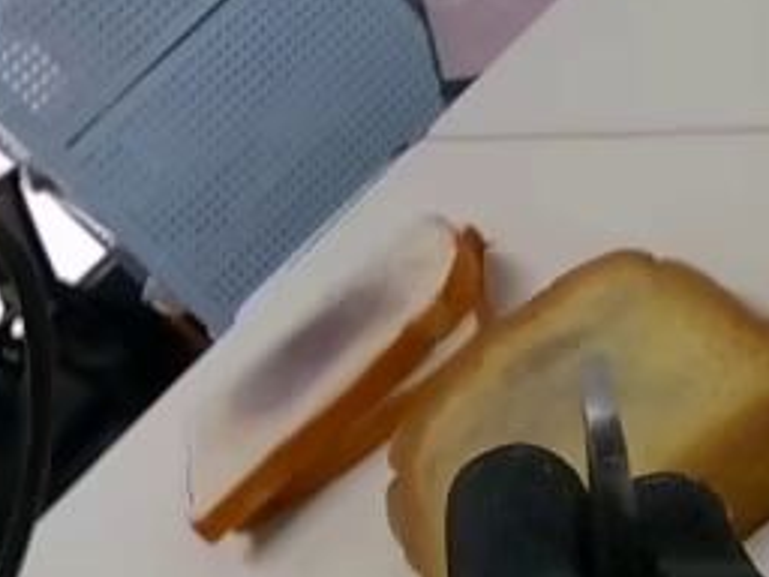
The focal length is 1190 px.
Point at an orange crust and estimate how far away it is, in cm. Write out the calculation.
Pixel: (325, 431)
Endpoints: (243, 528), (482, 258)
Apparent size = √((482 - 243)² + (528 - 258)²) = 361 px
Actual size ≈ 12.8 cm
Depth = focal length × actual size / apparent size = 1190 × 12.8 / 361 = 42.2 cm
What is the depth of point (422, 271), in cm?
42.3
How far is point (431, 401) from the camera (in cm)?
35.9
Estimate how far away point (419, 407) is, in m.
0.362
